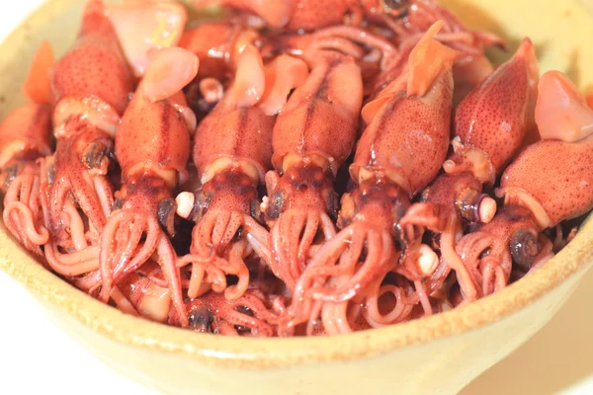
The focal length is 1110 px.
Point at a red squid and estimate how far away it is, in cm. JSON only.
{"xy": [381, 182], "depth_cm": 26.0}
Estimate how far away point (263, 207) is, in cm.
26.8
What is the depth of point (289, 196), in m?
0.265
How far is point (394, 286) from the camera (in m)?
0.265
